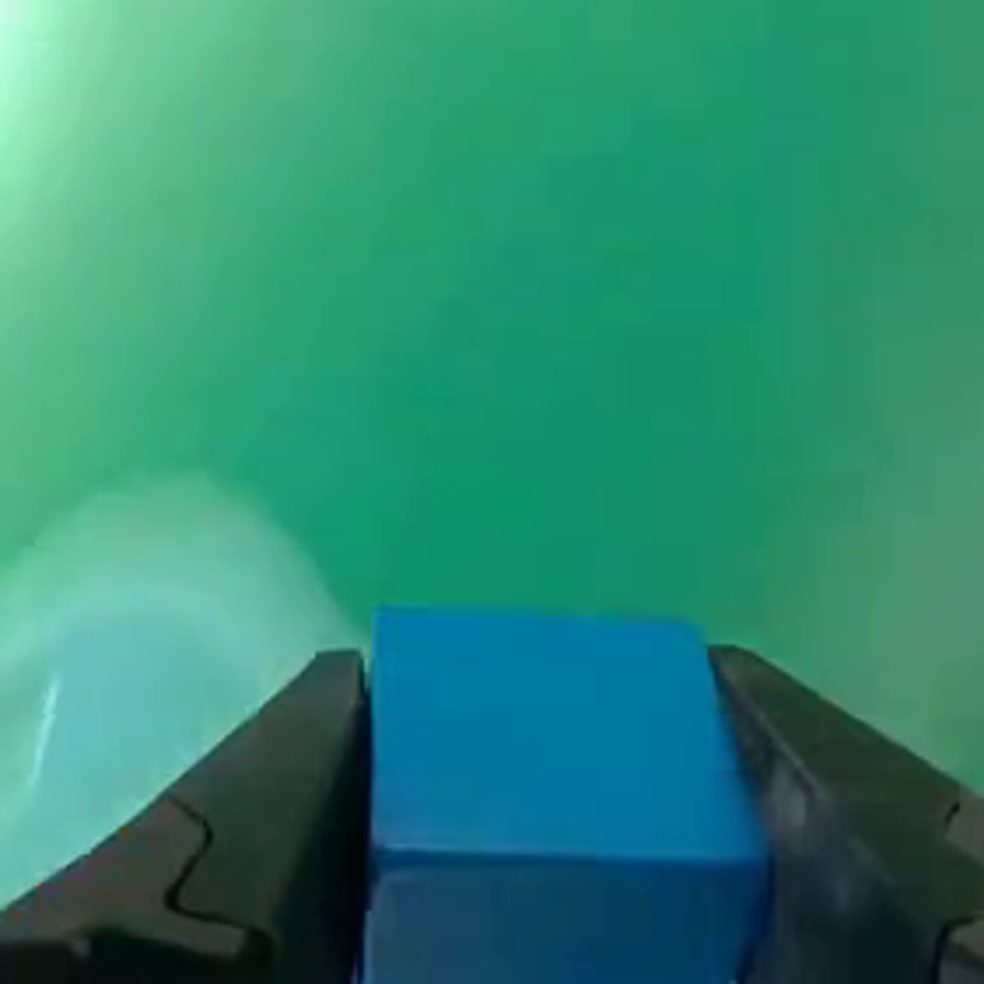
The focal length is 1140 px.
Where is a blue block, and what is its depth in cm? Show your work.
Position in the image: (572, 859)
Edge pixels: (374, 843), (766, 861)
Apparent size = √((766 - 374)² + (861 - 843)²) = 392 px
Actual size ≈ 2.9 cm
Depth = focal length · actual size / apparent size = 1140 · 2.9 / 392 = 8.4 cm
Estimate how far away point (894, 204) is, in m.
0.250
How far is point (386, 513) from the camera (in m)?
0.249
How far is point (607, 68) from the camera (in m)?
0.276
